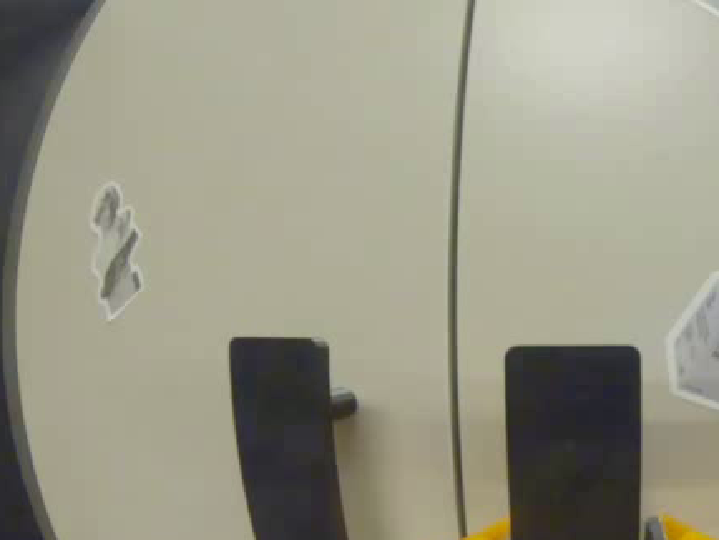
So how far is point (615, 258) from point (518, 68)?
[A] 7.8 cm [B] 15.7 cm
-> [A]
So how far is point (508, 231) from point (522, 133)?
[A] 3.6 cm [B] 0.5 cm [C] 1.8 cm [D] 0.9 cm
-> [A]
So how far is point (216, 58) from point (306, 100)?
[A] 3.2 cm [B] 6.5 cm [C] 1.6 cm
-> [B]
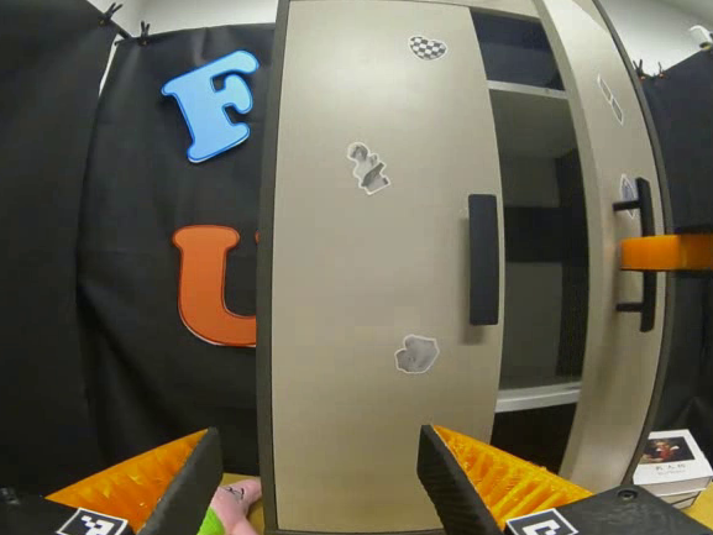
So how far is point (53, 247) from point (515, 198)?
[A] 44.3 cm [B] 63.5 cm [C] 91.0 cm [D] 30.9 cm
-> [C]
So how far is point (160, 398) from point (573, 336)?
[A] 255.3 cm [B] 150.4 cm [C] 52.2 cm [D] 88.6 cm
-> [D]
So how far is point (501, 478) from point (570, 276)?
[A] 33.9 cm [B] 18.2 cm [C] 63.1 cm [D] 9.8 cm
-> [C]
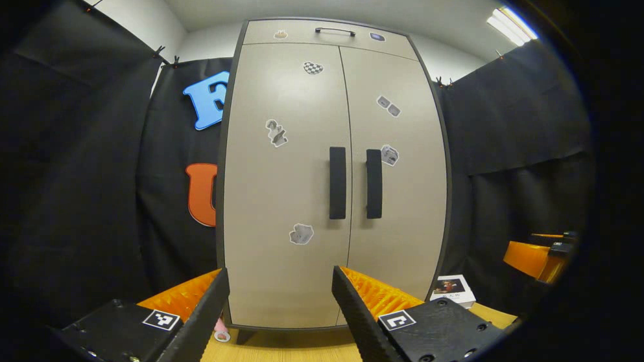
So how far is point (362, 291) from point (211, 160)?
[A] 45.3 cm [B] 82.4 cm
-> [B]
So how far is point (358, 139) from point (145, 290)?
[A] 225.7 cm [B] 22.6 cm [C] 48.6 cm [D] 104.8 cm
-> [D]
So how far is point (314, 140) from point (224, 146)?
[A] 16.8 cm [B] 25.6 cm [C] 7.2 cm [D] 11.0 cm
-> [A]
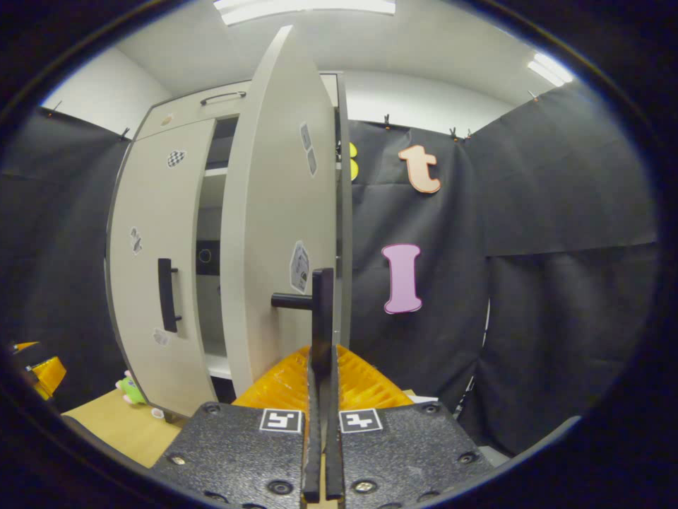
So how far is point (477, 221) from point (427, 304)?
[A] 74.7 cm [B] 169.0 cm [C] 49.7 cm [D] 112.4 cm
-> [C]
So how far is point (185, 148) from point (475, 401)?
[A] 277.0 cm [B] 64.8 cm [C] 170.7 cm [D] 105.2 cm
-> [C]
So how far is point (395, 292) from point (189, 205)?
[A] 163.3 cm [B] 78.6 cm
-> [B]
